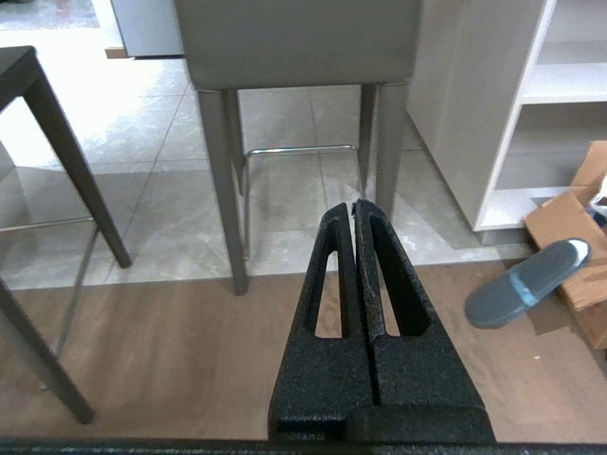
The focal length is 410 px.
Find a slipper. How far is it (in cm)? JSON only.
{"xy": [513, 292], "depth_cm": 88.5}
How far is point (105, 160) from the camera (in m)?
1.459
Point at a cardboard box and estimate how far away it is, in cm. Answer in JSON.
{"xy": [606, 292], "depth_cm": 77.9}
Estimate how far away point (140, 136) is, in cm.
159.4
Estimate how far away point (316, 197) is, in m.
1.303
